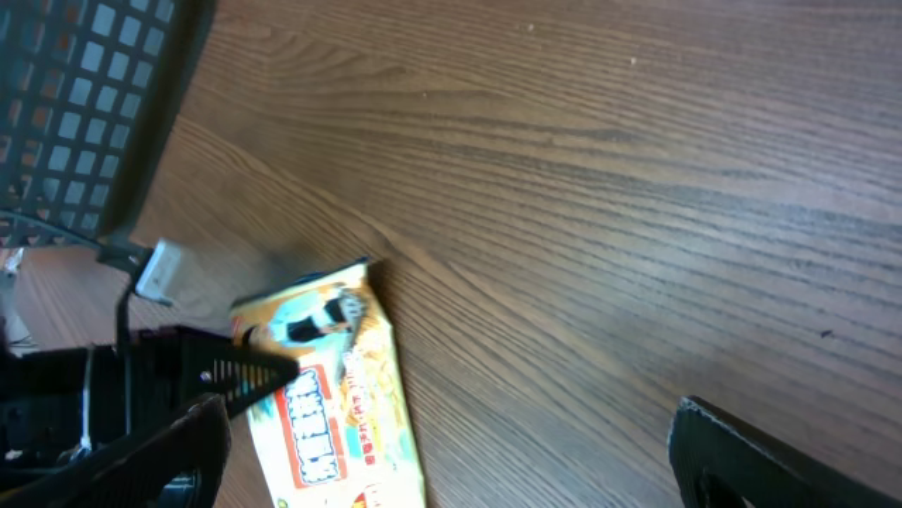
How far apart are the fingertips and the package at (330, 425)?
[A] 761 mm [B] 457 mm [C] 275 mm
[C]

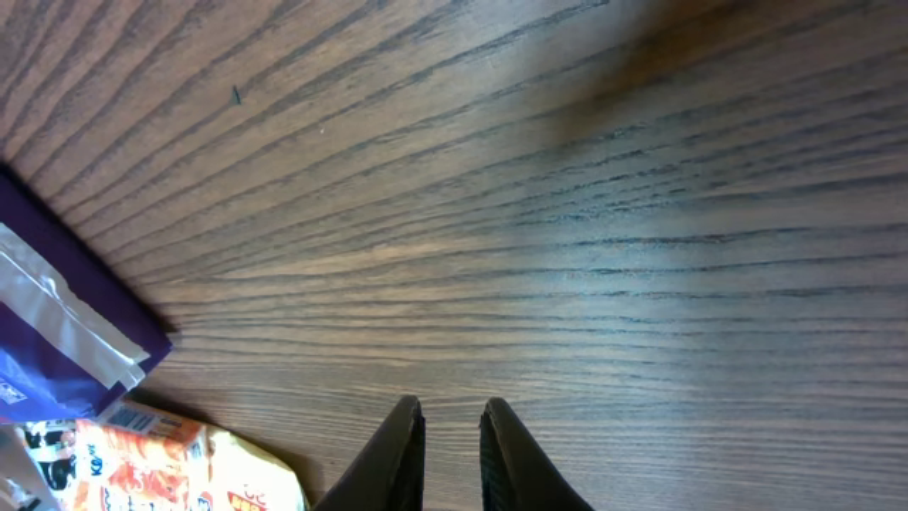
How far apart are the fingertips and the purple packet?
[A] 191 mm [B] 391 mm [C] 93 mm
[A]

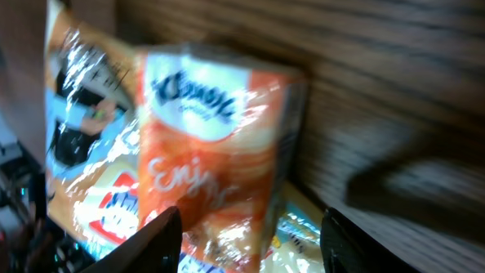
How far apart are the fingertips and the package at (220, 100)?
[A] 24 mm [B] 45 mm
[B]

